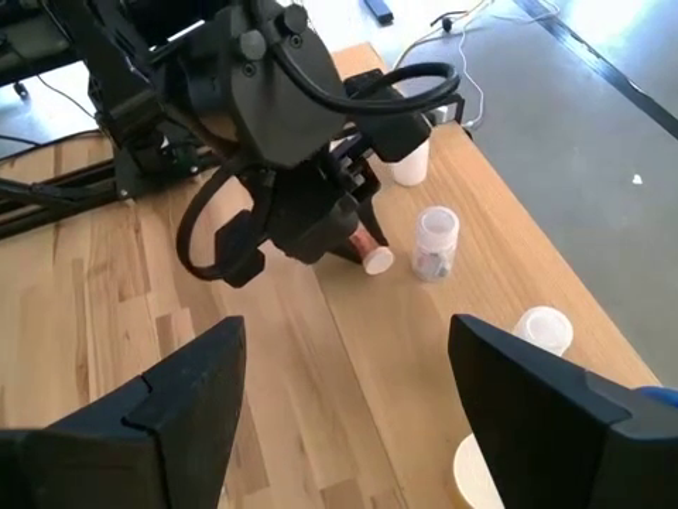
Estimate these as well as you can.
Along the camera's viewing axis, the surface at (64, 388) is 51.1 cm out.
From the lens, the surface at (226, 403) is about 8.6 cm away.
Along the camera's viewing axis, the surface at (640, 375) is 33.5 cm out.
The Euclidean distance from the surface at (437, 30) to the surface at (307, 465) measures 229.8 cm.
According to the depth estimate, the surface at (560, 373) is 7.7 cm from the camera.
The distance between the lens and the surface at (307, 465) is 45.3 cm.
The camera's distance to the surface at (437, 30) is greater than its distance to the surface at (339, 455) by 181.4 cm.
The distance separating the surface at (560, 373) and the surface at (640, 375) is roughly 32.0 cm.
